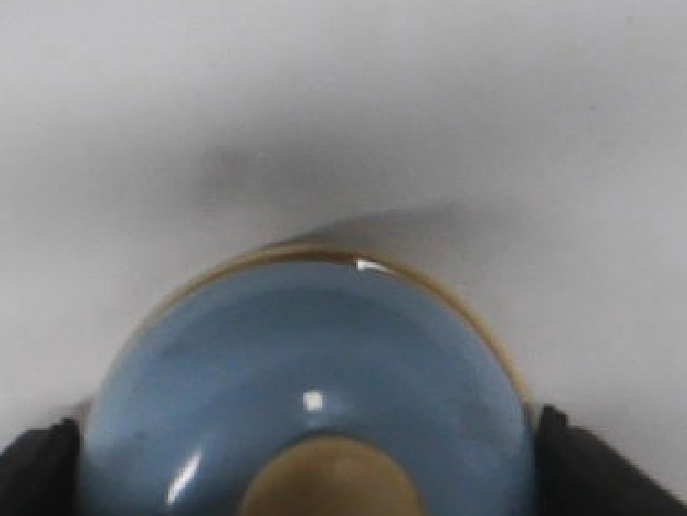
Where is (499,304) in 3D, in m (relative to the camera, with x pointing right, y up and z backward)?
(0.024, -0.007, -0.138)

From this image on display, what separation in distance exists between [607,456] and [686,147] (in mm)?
60

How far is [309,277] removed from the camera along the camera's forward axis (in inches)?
4.08

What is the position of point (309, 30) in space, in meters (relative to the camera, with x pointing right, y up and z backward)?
(-0.005, 0.034, -0.137)

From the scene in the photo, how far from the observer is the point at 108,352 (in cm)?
13.2

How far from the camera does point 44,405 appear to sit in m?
0.13

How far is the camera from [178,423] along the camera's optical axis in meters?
0.10

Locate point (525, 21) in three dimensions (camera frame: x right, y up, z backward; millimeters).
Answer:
(28, 36, -140)

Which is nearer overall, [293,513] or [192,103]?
[293,513]

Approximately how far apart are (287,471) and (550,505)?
34mm

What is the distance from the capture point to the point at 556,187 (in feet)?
0.46

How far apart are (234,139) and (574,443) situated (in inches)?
2.58

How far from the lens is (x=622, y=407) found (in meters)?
0.14

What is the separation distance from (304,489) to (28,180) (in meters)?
0.07

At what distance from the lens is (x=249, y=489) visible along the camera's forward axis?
0.09 metres

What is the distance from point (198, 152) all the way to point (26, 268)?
0.100 feet

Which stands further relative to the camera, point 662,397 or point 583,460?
point 662,397

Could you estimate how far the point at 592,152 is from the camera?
140 millimetres

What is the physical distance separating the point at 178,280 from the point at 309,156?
0.090ft

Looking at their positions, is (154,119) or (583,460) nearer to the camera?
(583,460)

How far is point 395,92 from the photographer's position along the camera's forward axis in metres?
0.14
